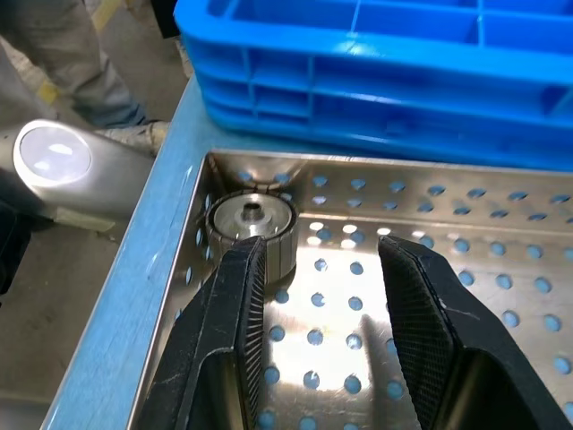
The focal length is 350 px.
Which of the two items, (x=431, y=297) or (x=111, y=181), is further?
(x=111, y=181)

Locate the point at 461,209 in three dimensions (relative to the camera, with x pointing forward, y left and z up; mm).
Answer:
(145, -76, 3)

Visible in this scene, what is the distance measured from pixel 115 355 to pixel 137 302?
2.0cm

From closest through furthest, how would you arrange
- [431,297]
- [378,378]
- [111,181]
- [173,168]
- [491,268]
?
[431,297]
[378,378]
[491,268]
[173,168]
[111,181]

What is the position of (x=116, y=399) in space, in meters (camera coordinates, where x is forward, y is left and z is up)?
(0.119, 0.055, -0.062)

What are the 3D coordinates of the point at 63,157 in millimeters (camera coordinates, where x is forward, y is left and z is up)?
(301, 185, 51)

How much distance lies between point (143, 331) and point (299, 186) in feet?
0.269

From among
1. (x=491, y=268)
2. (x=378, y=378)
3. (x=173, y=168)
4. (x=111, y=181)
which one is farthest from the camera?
(x=111, y=181)

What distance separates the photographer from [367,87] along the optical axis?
0.429 feet

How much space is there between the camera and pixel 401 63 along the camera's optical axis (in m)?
0.113

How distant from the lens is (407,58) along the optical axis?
4.44 inches

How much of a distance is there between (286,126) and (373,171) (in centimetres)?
4.9

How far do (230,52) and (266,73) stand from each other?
0.016 meters

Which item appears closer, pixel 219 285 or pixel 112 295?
pixel 219 285

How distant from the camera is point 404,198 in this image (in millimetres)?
144

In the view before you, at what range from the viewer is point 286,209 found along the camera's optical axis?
0.132 meters

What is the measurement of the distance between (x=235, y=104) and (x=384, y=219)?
8.2 centimetres

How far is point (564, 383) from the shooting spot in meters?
0.120

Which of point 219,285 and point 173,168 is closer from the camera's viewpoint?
point 219,285

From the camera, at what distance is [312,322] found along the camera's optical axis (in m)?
0.132

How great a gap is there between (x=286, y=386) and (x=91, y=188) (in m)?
0.270

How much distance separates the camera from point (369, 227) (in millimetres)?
152

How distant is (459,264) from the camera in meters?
0.143
